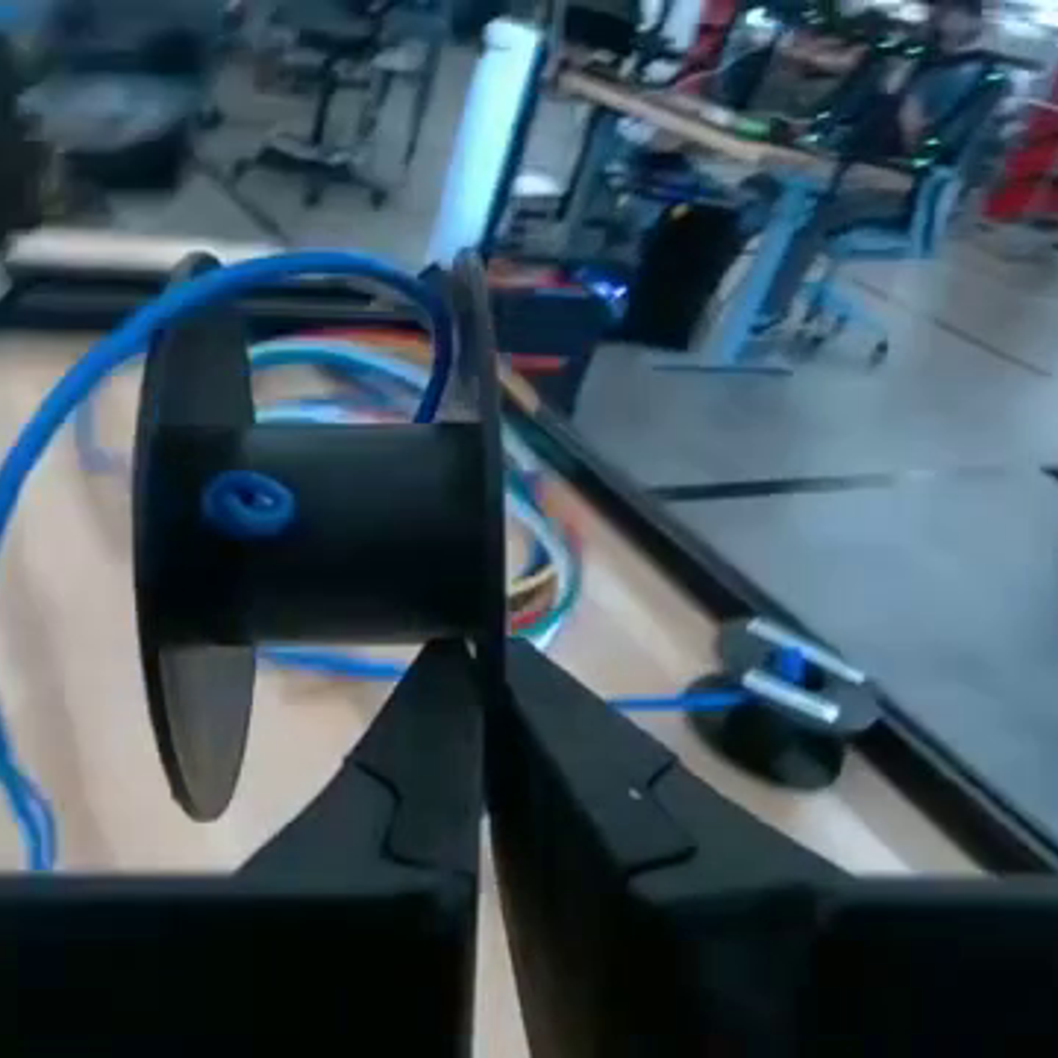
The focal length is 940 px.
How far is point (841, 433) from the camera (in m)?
3.007
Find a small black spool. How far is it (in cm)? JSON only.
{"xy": [783, 745], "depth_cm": 37.5}
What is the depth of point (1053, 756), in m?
1.773
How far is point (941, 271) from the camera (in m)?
5.261
